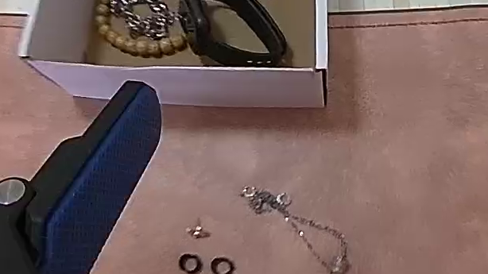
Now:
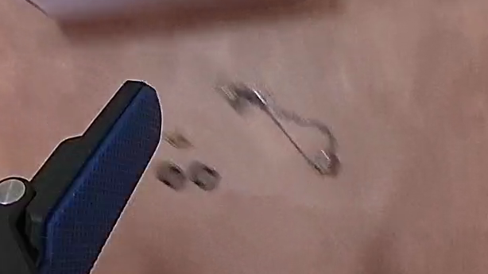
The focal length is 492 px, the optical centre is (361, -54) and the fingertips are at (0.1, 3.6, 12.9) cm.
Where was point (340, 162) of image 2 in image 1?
[349, 264]
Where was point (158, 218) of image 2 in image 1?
out of view
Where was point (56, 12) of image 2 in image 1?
[72, 90]
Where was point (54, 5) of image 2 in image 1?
[71, 85]
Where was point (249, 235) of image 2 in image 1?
out of view
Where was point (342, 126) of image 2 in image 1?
[352, 233]
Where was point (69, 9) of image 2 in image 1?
[90, 93]
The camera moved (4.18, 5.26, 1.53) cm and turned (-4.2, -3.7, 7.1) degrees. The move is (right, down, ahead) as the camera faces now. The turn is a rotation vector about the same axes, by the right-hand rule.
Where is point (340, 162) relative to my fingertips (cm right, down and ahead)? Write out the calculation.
In image 1: (349, 264)
Lens distortion: too large to triangulate
Depth ≈ 23.7 cm
Right of the camera ≈ -1.1 cm
Down from the camera ≈ 11.2 cm
Offset = (right, down, depth) - fingertips = (-1.1, 11.2, 23.7) - (0.1, 3.6, 12.9) = (-1.2, 7.6, 10.8) cm
If I closed now, would that point be between the fingertips? no
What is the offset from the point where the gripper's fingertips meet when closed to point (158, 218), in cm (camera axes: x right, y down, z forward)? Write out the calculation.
In image 1: out of view, so can't triangulate
Depth ≈ 22.2 cm
Right of the camera ≈ -11.1 cm
Down from the camera ≈ 14.9 cm
Offset = (right, down, depth) - fingertips = (-11.1, 14.9, 22.2) - (0.1, 3.6, 12.9) = (-11.2, 11.3, 9.3) cm
If I closed now, would that point be between the fingertips? no
